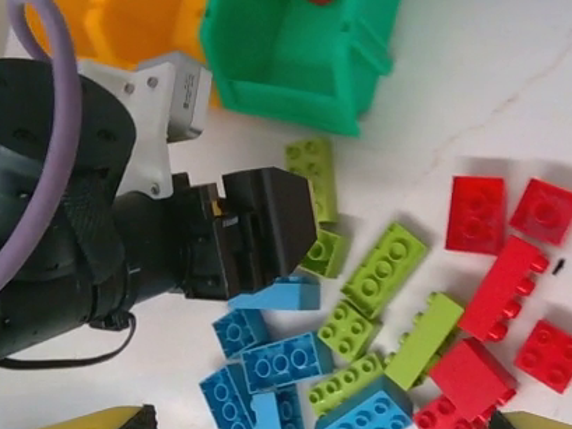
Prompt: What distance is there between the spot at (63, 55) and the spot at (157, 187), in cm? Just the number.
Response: 11.7

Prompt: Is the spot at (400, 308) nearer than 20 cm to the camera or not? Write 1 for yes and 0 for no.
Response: 0

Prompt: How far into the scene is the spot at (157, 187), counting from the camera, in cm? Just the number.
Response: 28.6

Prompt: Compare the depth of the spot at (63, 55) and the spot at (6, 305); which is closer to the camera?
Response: spot at (63, 55)

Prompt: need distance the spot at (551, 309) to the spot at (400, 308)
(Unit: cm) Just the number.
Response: 9.7

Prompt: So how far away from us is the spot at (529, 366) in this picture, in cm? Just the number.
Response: 30.6

